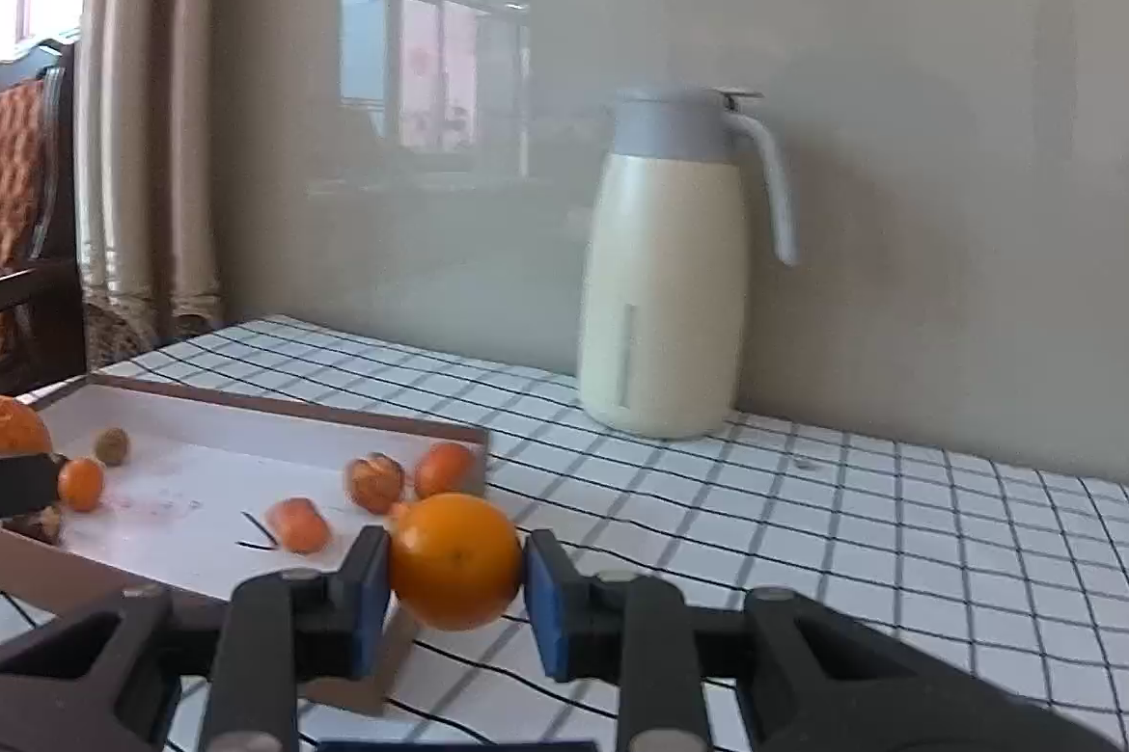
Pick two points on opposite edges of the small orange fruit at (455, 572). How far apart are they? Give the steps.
Real size ~ 2.7 cm
Edges: (455, 493), (455, 630)
Size in the image = 630 - 493 = 137 px
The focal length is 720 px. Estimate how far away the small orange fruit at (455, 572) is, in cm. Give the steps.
Depth = focal length * real size / size in the image = 720 * 2.7 / 137 = 14.2 cm
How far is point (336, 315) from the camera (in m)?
0.861
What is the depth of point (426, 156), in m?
0.742
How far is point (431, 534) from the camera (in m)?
0.133
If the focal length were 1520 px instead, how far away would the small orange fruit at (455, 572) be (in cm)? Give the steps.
Depth = focal length * real size / size in the image = 1520 * 2.7 / 137 = 30.0 cm
